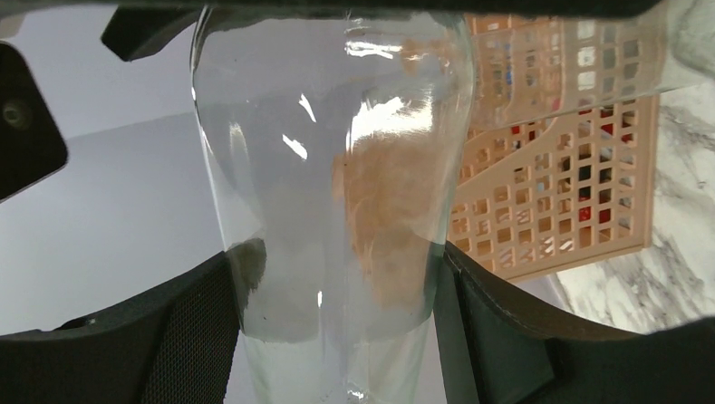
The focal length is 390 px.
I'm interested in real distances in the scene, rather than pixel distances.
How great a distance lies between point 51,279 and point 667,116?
2.757 feet

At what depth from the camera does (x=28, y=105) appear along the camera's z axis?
5.05 inches

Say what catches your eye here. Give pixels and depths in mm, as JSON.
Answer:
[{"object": "bottle", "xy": [333, 159], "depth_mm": 109}]

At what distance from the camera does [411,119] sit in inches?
4.26

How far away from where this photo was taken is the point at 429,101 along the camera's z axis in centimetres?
10.7

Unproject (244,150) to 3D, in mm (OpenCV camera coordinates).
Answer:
(-30, -14, 105)

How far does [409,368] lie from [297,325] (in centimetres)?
4.9

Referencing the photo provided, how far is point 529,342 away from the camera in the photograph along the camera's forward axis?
66 millimetres

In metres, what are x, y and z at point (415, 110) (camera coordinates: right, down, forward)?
(0.016, -0.025, 0.107)

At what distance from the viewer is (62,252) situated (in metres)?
0.653

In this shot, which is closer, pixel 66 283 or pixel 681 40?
pixel 681 40

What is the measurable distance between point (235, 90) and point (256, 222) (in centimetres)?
3.8

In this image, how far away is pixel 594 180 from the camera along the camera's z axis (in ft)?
1.173

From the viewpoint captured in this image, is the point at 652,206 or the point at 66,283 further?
the point at 66,283

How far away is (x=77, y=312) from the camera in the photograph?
1.969ft

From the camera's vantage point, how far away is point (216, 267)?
0.374ft

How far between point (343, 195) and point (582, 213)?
0.341 metres

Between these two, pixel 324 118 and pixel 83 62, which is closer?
pixel 324 118
